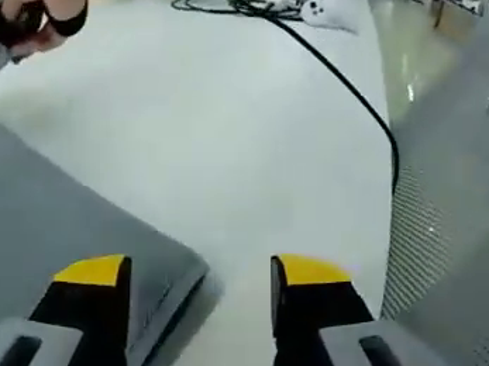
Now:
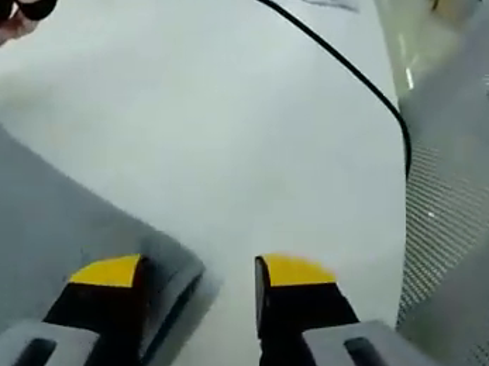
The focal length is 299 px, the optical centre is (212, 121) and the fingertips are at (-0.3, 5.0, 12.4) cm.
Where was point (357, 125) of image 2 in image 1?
[353, 143]
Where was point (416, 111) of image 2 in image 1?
[408, 130]
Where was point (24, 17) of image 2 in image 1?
[54, 32]
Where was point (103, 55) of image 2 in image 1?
[117, 73]
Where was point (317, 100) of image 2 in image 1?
[318, 118]
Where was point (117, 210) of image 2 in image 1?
[133, 218]
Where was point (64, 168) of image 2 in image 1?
[81, 178]
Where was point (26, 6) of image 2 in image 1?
[59, 22]
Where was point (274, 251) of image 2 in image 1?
[284, 252]
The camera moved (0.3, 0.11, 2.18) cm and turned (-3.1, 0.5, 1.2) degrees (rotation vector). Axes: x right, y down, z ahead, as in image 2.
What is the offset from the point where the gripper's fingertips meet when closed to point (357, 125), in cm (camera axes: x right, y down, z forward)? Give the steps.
Same point in image 1: (353, 143)
Lens distortion: too large to triangulate
Estimated depth ≈ 23.5 cm
Right of the camera ≈ 12.4 cm
Down from the camera ≈ 0.4 cm
Offset = (right, down, depth) − fingertips = (12.4, 0.4, 23.5) − (-0.3, 5.0, 12.4) = (12.7, -4.6, 11.1) cm
Between the fingers? no
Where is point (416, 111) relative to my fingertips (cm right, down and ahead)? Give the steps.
Same point in image 1: (408, 130)
Lens distortion: too large to triangulate
Estimated depth ≈ 24.5 cm
Right of the camera ≈ 20.1 cm
Down from the camera ≈ -1.0 cm
Offset = (right, down, depth) − fingertips = (20.1, -1.0, 24.5) − (-0.3, 5.0, 12.4) = (20.4, -6.0, 12.1) cm
Between the fingers? no
